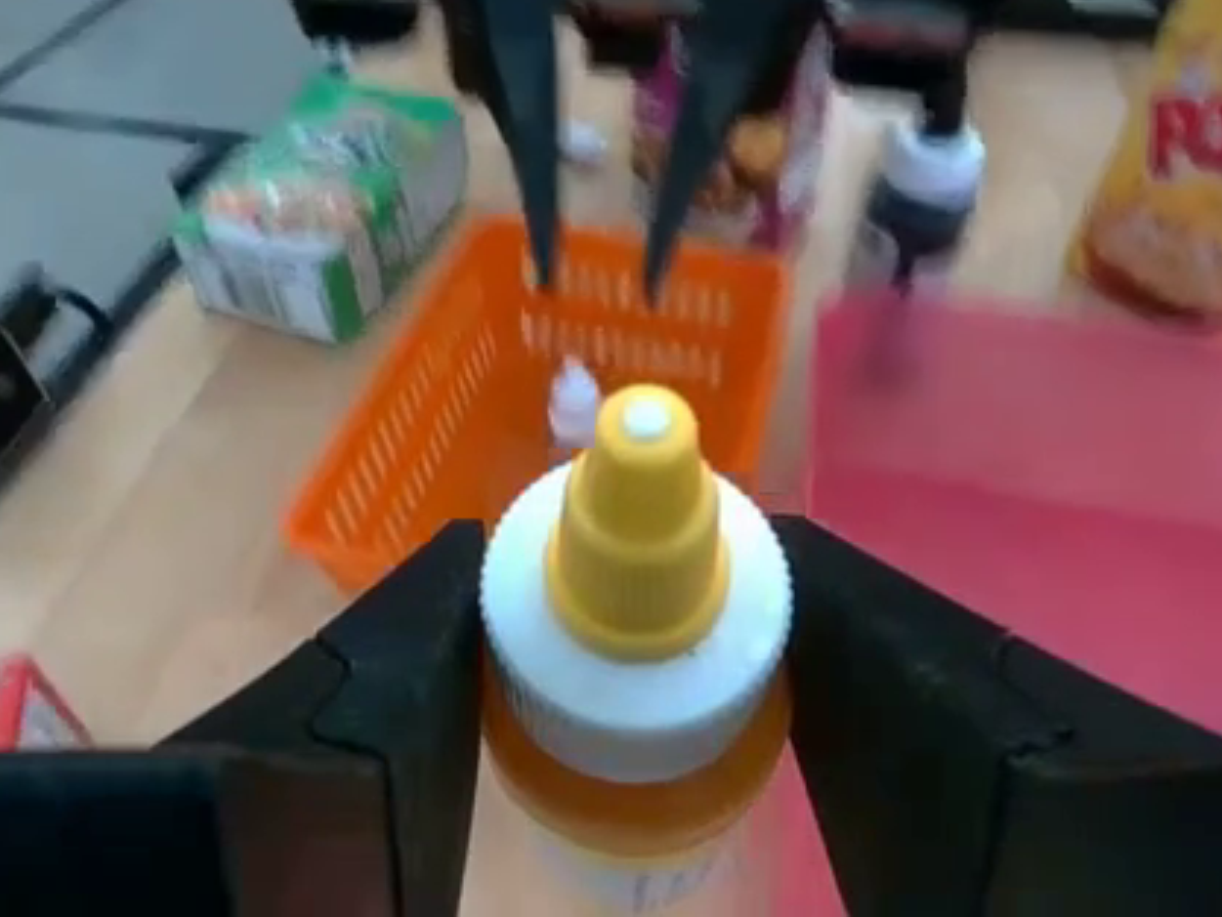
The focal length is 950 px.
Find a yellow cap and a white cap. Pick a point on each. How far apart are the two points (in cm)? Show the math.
Yellow cap: at (637, 549), depth: about 7.4 cm
White cap: at (572, 388), depth: about 28.9 cm
Offset in the image plane: about 1.5 cm
Depth offset = 28.9 - 7.4 = 21.5 cm
Straight-line distance = sqrt(offset in the image plane^2 + depth offset^2) = sqrt(1.5^2 + 21.5^2) = 21.6 cm
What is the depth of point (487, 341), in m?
0.35
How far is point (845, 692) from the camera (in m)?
0.08
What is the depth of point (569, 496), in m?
0.08
